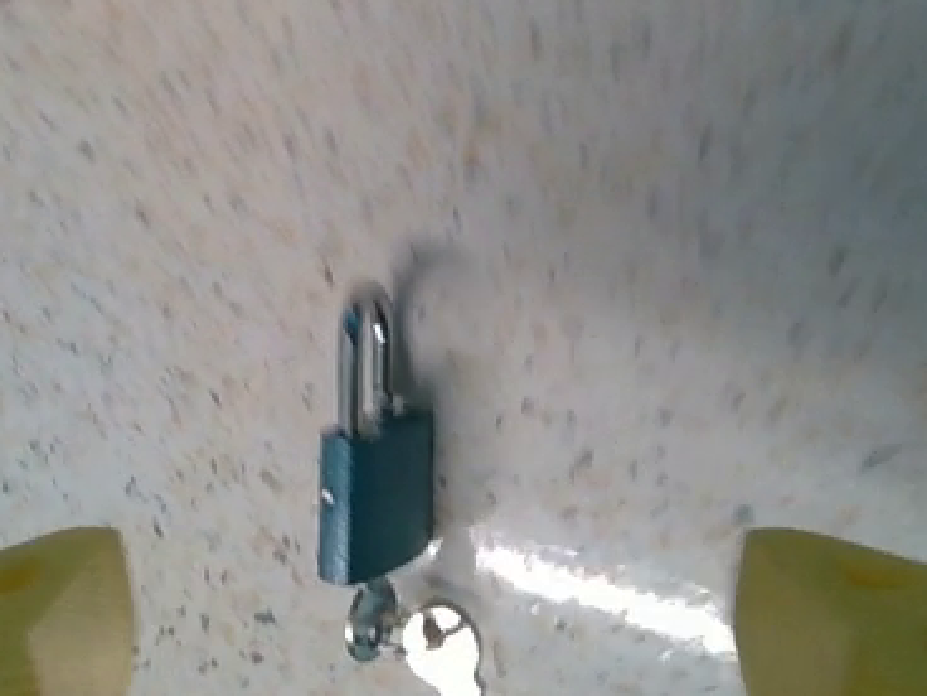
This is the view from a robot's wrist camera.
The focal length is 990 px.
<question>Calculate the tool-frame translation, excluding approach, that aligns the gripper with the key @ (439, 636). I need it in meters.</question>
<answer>Shift 0.002 meters right and 0.074 meters down.</answer>
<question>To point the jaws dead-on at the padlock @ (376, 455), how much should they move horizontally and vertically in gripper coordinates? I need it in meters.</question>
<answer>Move 0.008 meters left and 0.035 meters down.</answer>
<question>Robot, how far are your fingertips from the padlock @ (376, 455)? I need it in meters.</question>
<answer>0.069 meters away.</answer>
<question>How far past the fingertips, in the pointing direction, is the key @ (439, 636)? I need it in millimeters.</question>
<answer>About 56 millimeters, forward only.</answer>
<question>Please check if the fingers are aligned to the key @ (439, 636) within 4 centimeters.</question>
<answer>nope</answer>
